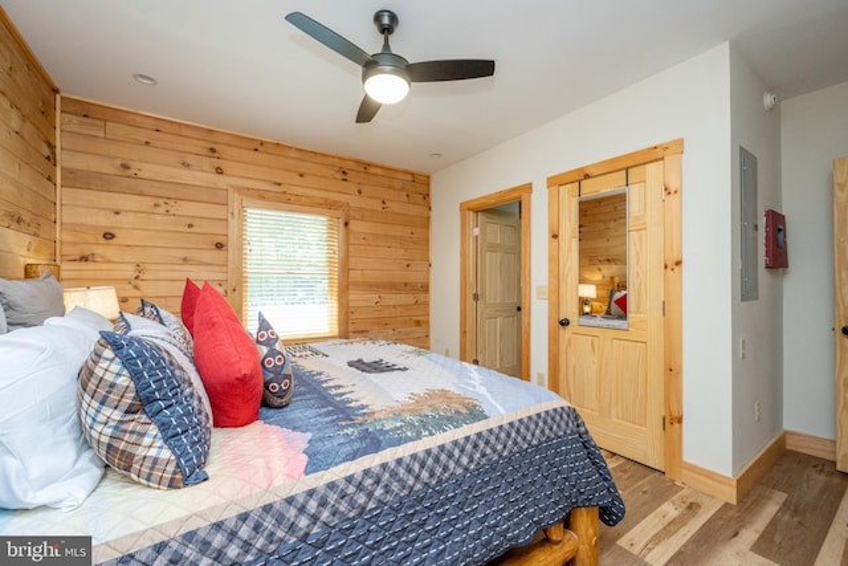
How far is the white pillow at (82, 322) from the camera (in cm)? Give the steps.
Edges: (42, 325), (112, 328)
True size ≈ 26.2 cm
Size in pixels = √((112 − 42)² + (328 − 325)²) = 70 px
Focal length ≈ 370 px
Depth = focal length × true size ÷ size in pixels = 370 × 26.2 ÷ 70 = 138.5 cm
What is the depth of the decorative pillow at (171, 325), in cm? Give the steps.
Edges: (140, 301), (193, 345)
True size ≈ 30.2 cm
Size in pixels = √((193 − 140)² + (345 − 301)²) = 69 px
Depth = focal length × true size ÷ size in pixels = 370 × 30.2 ÷ 69 = 161.9 cm
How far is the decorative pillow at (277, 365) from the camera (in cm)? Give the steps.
Edges: (261, 312), (273, 408)
True size ≈ 37.8 cm
Size in pixels = √((273 − 261)² + (408 − 312)²) = 97 px
Depth = focal length × true size ÷ size in pixels = 370 × 37.8 ÷ 97 = 144.2 cm
